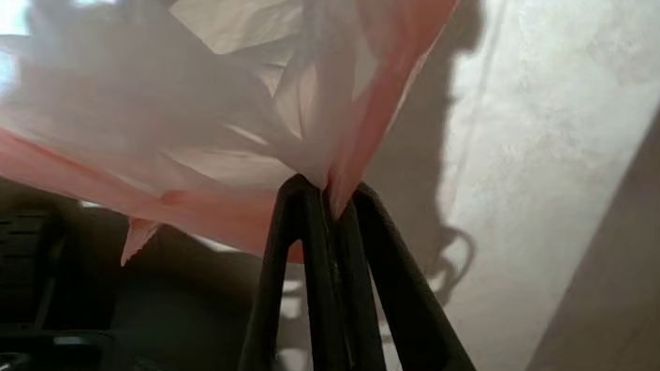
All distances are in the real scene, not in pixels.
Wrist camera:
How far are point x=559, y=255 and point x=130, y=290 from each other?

Around 48.2cm, point to point.

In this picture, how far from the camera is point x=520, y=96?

Its depth is about 56.6cm.

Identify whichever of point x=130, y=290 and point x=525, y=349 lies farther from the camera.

The farther one is point x=525, y=349.

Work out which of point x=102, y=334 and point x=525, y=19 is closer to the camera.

Point x=102, y=334, by the look of it.

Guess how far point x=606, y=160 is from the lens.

Roughly 63.0cm from the viewpoint.

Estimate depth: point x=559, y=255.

71.9cm from the camera.

